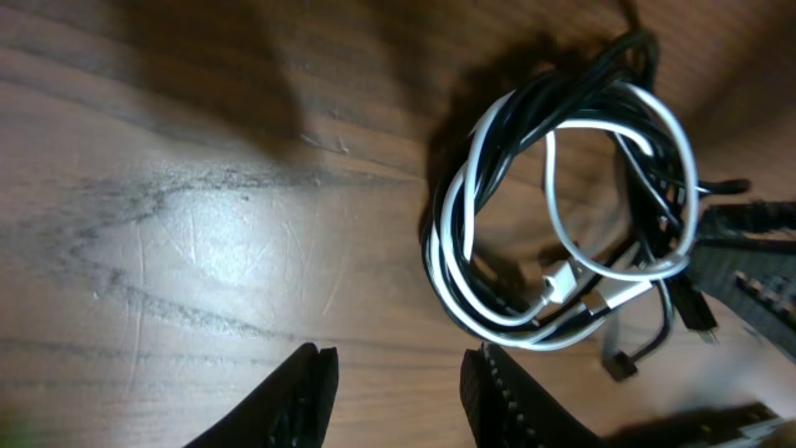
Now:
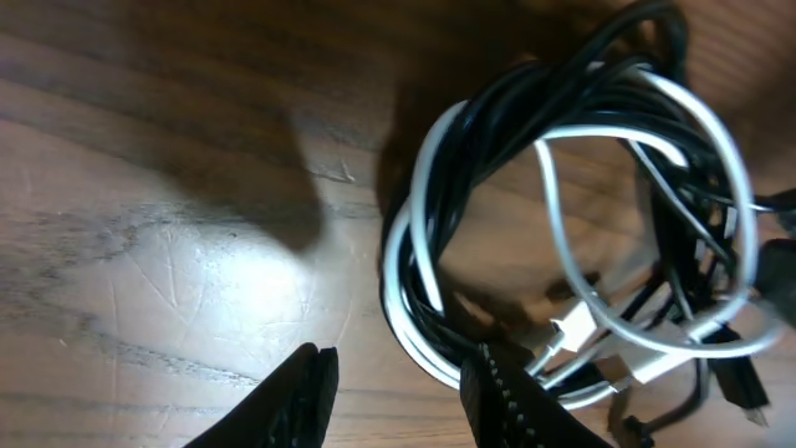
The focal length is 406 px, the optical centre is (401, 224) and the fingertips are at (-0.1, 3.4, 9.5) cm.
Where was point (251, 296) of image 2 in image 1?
[259, 253]
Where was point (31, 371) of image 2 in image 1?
[67, 322]
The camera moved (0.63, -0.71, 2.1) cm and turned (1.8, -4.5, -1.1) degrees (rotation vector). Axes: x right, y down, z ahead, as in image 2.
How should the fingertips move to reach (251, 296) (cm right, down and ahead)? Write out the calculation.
Same point in image 1: (259, 253)
Lens distortion: small
Corrected for the turn = (259, 253) rotated by (-1.8, 4.5, 1.1) degrees = (293, 263)
Shift in x = 293 - 251 = 42 px
Pixels from centre = 293 - 401 = -108 px
Depth = (focal length * move right - pixels from centre * move ahead) / shift = (406 * 0.63 - (-108) * 2.1) / 42 = (255.78 - (-226.8)) / 42 = 482.58 / 42 = 11.5 cm
Right of the camera = (x - centre x) * depth / focal length = (251 - 401) * 11.5 / 406 = -4.2 cm
Down from the camera = (y - centre y) * depth / focal length = (296 - 224) * 11.5 / 406 = 2.0 cm
Offset = (right, down, depth) - fingertips = (-4.2, 2.0, 11.5) - (-0.1, 3.4, 9.5) = (-4.1, -1.4, 2.0) cm
Between the fingers? no
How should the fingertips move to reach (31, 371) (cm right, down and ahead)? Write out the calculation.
Same point in image 1: (67, 322)
Lens distortion: small
Corrected for the turn = (67, 322) rotated by (-1.8, 4.5, 1.1) degrees = (113, 324)
Shift in x = 113 - 31 = 82 px
Pixels from centre = 113 - 401 = -288 px
Depth = (focal length * move right - pixels from centre * move ahead) / shift = (406 * 0.63 - (-288) * 2.1) / 82 = (255.78 - (-604.8)) / 82 = 860.58 / 82 = 10.5 cm
Right of the camera ~ -9.7 cm
Down from the camera ~ 3.9 cm
Offset = (right, down, depth) - fingertips = (-9.7, 3.9, 10.5) - (-0.1, 3.4, 9.5) = (-9.6, 0.5, 1.0) cm
Between the fingers? no
